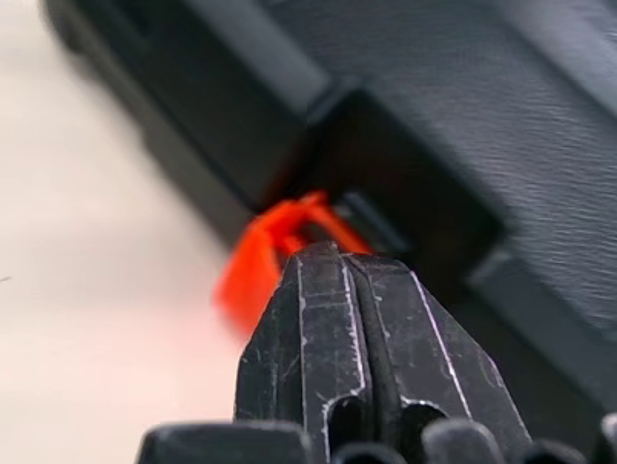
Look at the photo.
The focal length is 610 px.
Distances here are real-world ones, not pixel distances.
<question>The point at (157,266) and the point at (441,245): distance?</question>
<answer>About 6.6 cm</answer>
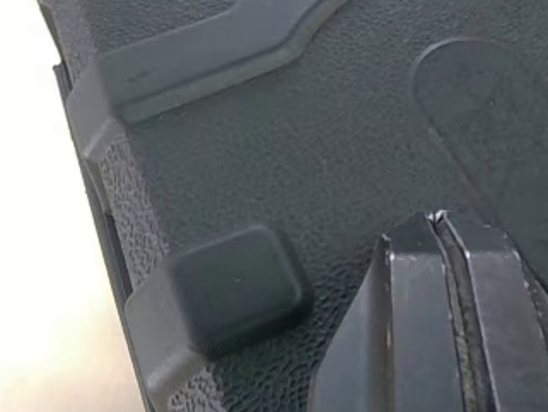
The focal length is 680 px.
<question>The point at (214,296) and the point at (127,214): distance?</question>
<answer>About 3.1 cm</answer>
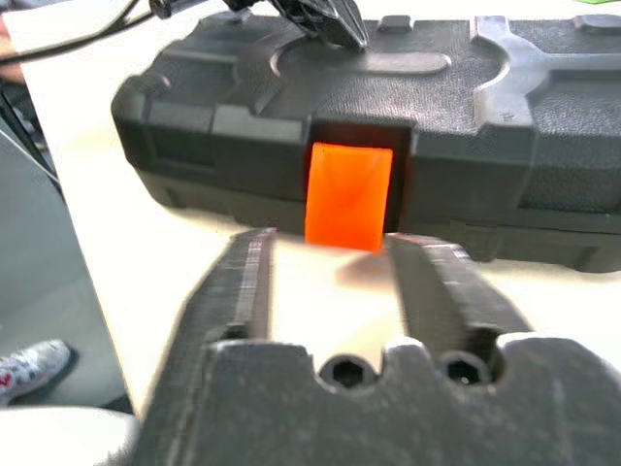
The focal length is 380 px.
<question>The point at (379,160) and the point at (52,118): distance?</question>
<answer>About 26.0 cm</answer>
